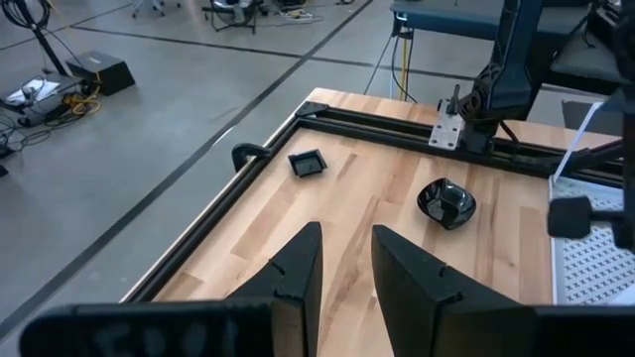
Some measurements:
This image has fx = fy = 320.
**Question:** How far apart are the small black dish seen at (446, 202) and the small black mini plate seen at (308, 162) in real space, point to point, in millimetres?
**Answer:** About 259 mm

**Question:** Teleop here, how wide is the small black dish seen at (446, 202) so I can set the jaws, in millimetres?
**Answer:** About 82 mm

